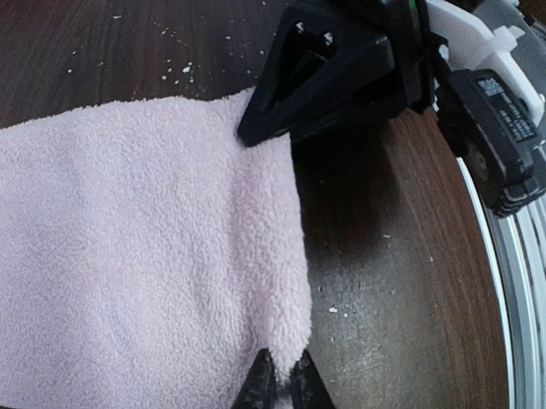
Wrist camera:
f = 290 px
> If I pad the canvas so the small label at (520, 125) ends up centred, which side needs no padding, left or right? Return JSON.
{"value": "left"}
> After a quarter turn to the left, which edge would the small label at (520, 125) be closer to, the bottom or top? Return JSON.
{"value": "top"}
